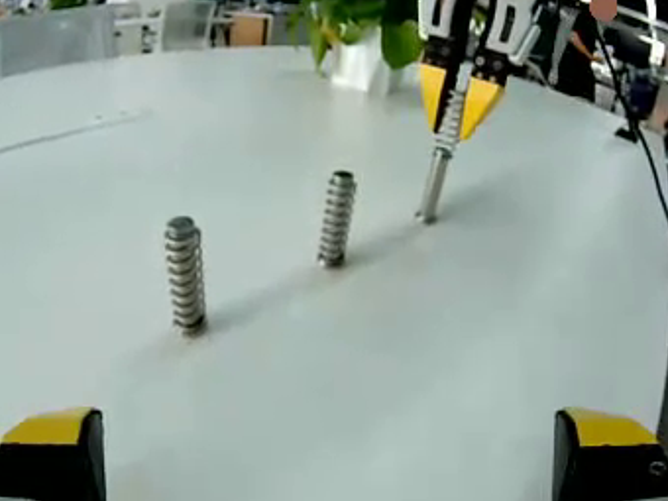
[INFO] camera range gap the spot at pixel 274,142 over the spot at pixel 195,443: 29 centimeters
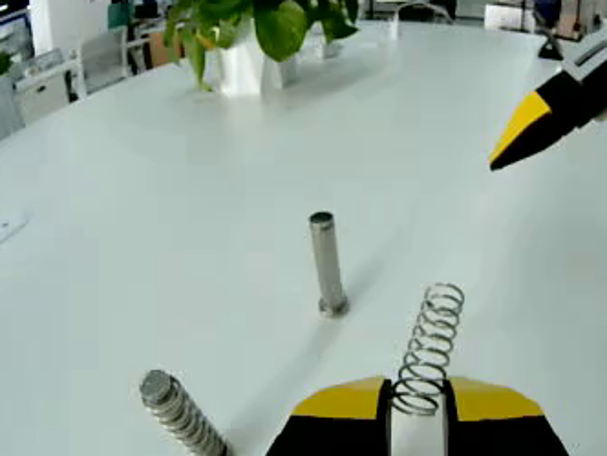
[INFO] camera range gap the spot at pixel 220,108 over the spot at pixel 90,185: 17 centimeters
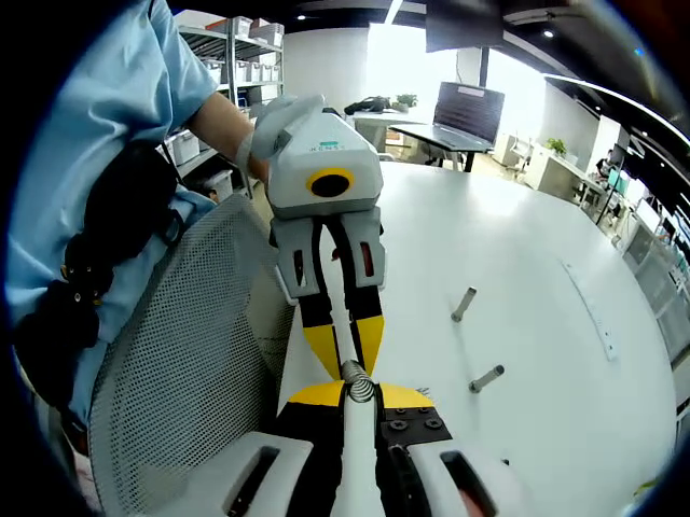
[INFO] camera range gap the spot at pixel 428,150 over the spot at pixel 230,232: 196 centimeters
